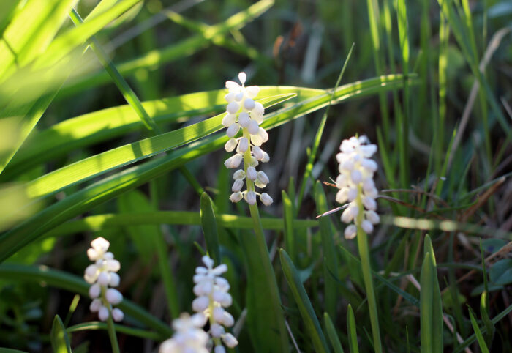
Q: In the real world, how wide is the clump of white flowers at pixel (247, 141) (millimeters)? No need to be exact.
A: 14 millimetres
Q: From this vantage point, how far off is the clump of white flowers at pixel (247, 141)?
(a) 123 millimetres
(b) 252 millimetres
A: b
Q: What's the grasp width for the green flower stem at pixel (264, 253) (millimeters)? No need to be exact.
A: 4 millimetres
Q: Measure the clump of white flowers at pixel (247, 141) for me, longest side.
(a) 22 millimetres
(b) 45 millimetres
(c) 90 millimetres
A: b
